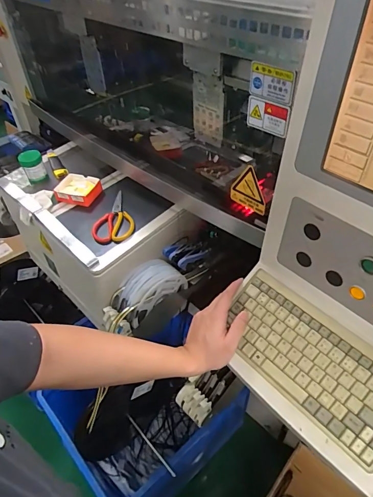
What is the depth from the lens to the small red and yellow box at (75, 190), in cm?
98.6
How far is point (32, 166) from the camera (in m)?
1.030
